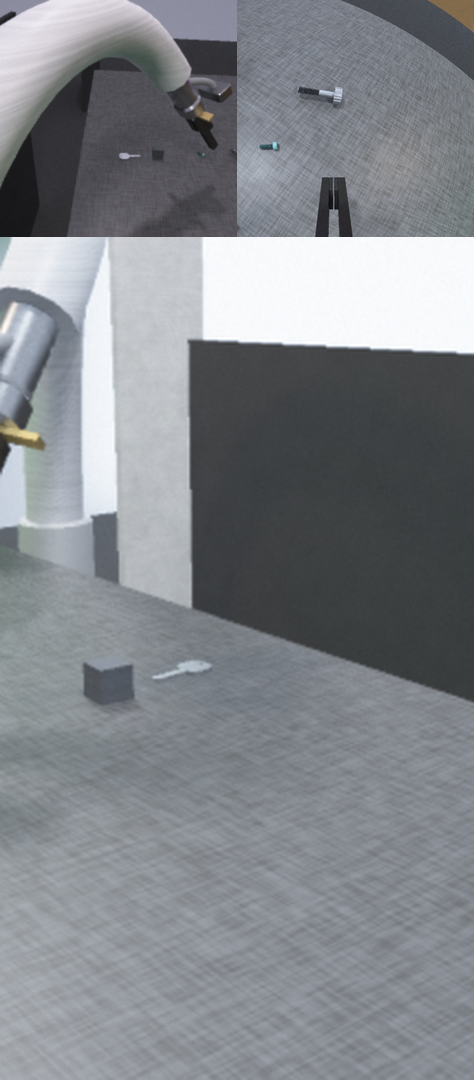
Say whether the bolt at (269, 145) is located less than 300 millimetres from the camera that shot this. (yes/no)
Yes

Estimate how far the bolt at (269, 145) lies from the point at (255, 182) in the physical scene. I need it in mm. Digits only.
48

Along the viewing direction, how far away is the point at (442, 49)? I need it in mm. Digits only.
2117

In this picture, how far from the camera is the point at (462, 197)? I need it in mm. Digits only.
232

